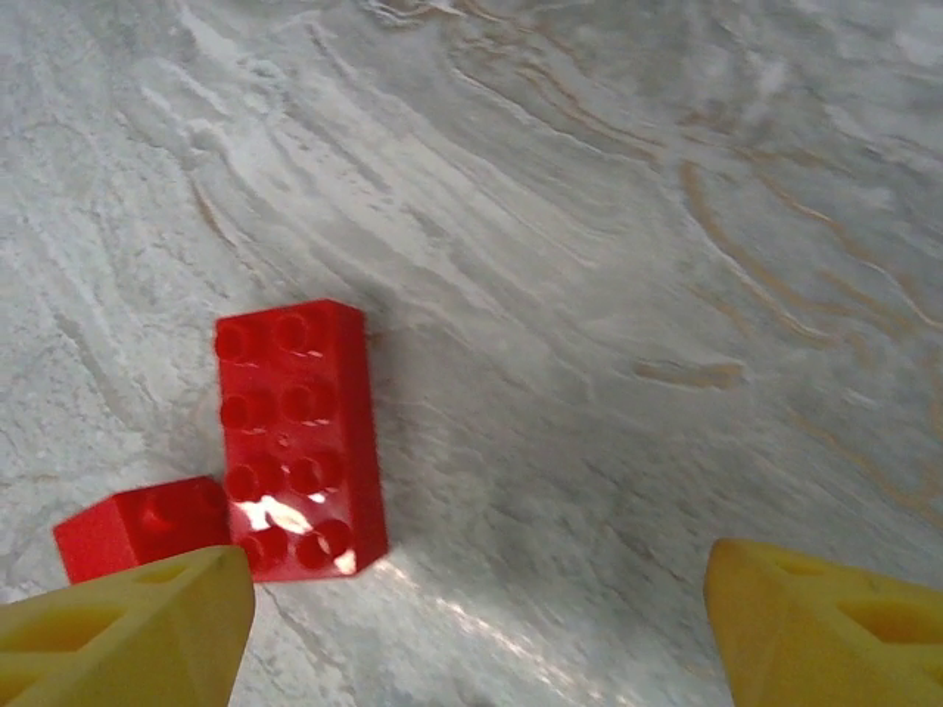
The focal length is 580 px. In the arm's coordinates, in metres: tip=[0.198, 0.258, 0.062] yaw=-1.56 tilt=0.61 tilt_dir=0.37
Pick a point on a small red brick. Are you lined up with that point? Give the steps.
Small red brick: at (139, 526)
Going straight down, the gripper lands at: (525, 524)
Offset right in the image ≈ -0.083 m
Offset up in the image ≈ 0.002 m
Image right, in the arm's axes = (cos(yaw), sin(yaw)) = (cos(-1.56), sin(-1.56)) = (0.011, -1.000)
Image up, in the arm's axes = (-sin(yaw), cos(yaw)) = (1.000, 0.011)
Move = offset right × image right + offset up × image up = -0.083 × (0.011, -1.000) + 0.002 × (1.000, 0.011) = (0.001, 0.083) m
Goal = tip + move = (0.198, 0.258) + (0.001, 0.083) = (0.199, 0.341) m
Length of the move = √(0.001² + 0.083²) = 0.083 m
Lined up (within 0.02 m)? 0.083 ≥ 0.02, so no
